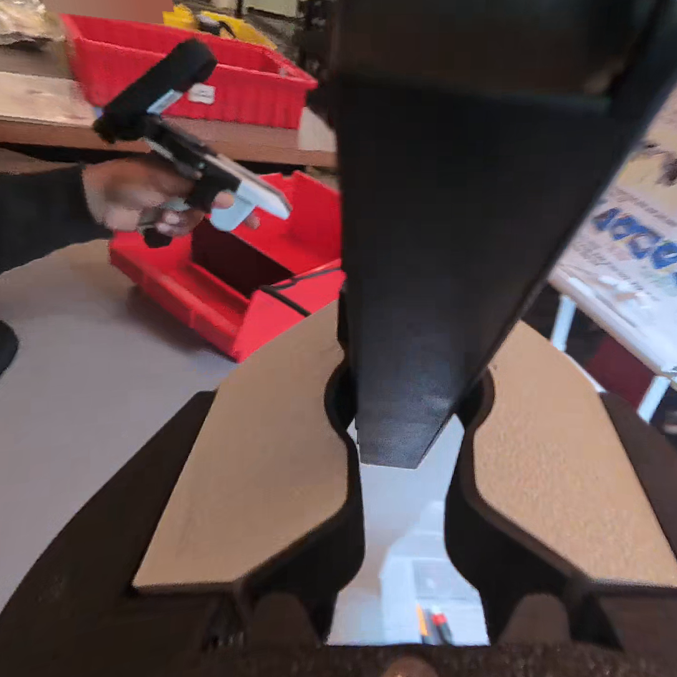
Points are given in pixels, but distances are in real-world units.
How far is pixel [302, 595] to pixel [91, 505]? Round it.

About 3 centimeters, straight-line.

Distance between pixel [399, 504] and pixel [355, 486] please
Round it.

roughly 40 centimeters

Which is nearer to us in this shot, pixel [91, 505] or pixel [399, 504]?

Pretty sure it's pixel [91, 505].

